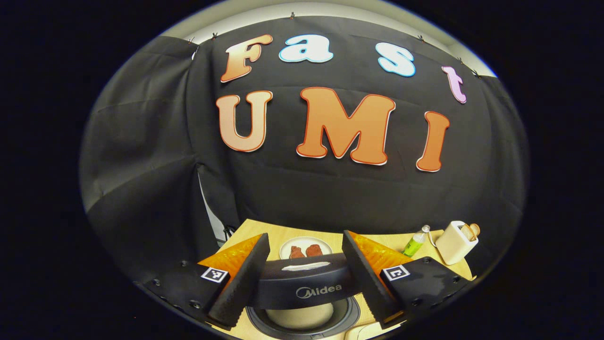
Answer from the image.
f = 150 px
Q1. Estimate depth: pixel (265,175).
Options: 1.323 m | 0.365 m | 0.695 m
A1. 0.695 m

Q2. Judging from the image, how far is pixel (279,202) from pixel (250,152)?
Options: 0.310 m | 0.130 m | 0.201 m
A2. 0.310 m

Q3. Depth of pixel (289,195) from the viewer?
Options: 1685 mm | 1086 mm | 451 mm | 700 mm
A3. 700 mm

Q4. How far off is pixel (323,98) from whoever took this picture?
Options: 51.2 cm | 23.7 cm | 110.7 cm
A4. 51.2 cm

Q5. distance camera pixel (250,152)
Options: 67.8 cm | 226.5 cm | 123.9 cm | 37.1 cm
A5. 67.8 cm

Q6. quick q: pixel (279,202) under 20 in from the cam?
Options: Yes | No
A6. No

